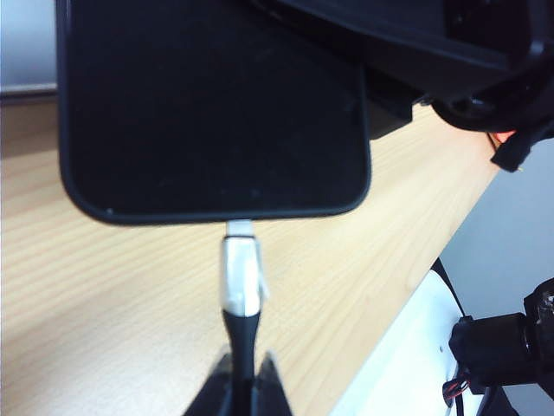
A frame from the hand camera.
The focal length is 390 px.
Please find the distance between the phone near <202, 113> and the gripper's fingertips.
Answer:
6.0 cm
